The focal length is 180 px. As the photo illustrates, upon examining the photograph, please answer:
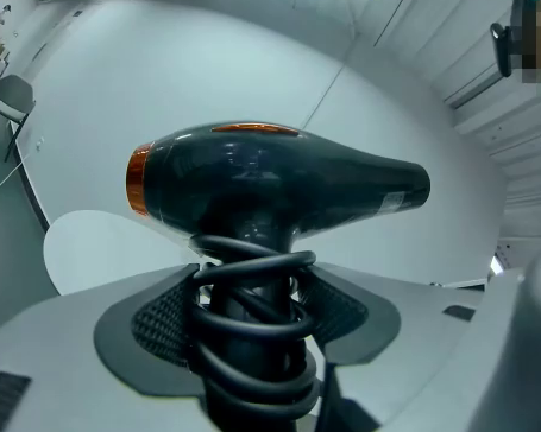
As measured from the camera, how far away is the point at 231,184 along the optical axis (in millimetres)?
96

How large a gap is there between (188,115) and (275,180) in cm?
96.1

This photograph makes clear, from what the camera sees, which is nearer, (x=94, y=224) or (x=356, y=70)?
(x=94, y=224)

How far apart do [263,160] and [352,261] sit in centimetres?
93.5

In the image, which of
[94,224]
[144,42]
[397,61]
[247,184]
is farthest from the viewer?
[397,61]

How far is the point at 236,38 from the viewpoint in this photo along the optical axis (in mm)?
776

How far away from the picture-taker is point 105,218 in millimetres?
547

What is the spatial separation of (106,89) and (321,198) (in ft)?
5.012

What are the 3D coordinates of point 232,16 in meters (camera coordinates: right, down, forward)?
(-0.232, -1.389, 0.759)

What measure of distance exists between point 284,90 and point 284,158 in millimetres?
969

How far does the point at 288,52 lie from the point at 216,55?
0.445 meters

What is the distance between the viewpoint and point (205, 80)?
783 millimetres

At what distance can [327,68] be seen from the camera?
32.88 inches

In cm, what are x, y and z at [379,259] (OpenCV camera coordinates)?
(57.7, 24.5, 90.4)

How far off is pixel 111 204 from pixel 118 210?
0.065 meters

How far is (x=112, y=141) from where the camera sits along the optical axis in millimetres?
757

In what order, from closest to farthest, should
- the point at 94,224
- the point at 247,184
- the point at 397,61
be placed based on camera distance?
the point at 247,184
the point at 94,224
the point at 397,61

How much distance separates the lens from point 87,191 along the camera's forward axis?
29.94 inches

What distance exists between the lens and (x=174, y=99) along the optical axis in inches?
30.51

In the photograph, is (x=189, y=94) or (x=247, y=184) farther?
(x=189, y=94)

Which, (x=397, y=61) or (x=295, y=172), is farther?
(x=397, y=61)

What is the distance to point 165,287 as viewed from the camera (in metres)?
0.081

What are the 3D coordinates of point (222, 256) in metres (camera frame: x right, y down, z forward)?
(-0.027, 0.024, 0.102)
